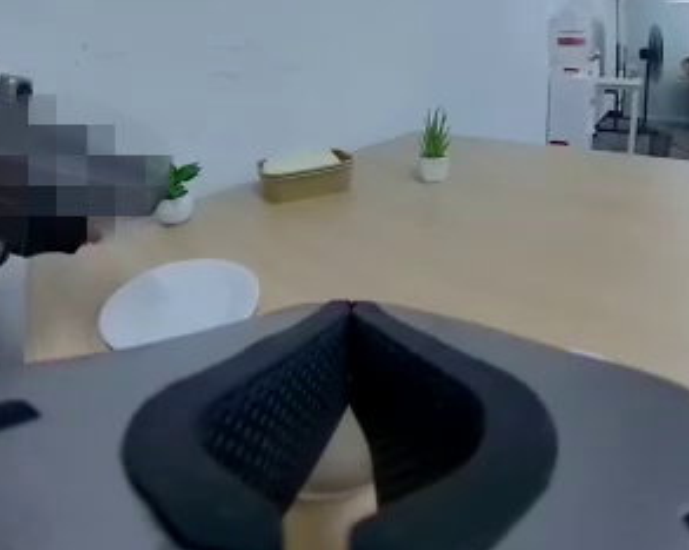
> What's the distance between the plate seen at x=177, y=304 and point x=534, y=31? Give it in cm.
236 centimetres
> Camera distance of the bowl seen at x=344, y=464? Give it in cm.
22 centimetres
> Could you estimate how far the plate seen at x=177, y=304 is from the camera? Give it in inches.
14 inches
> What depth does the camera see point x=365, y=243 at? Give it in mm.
447 millimetres
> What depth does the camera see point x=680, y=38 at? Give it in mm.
2713 millimetres
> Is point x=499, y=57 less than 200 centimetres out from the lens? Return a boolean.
True
